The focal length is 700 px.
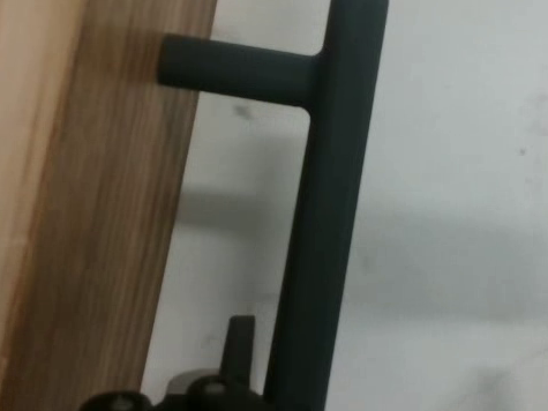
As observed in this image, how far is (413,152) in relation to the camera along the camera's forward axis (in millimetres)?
253

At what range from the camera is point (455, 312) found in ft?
0.794

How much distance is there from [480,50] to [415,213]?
0.066 m

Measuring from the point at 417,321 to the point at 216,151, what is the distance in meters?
0.094

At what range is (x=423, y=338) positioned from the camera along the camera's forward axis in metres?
0.241

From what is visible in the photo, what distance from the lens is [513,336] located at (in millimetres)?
239

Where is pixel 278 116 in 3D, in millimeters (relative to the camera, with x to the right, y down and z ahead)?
(2, -33, 258)

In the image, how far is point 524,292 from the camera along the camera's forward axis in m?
0.241

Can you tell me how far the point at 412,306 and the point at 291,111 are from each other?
83 millimetres

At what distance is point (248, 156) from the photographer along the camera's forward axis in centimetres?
25.6

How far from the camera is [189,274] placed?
250 mm

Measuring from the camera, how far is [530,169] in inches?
9.79

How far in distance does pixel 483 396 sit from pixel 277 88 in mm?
137

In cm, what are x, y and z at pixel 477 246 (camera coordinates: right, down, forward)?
(7.2, 1.5, 24.5)
